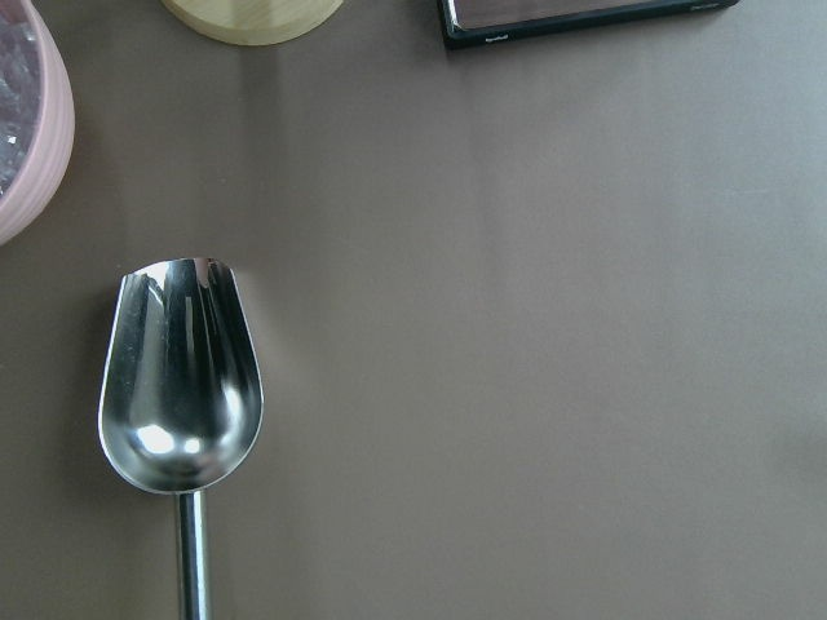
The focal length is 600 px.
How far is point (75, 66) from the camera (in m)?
0.394
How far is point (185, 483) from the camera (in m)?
0.352
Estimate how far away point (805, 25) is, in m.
0.418
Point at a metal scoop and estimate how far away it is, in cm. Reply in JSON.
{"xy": [178, 412], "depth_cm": 37.0}
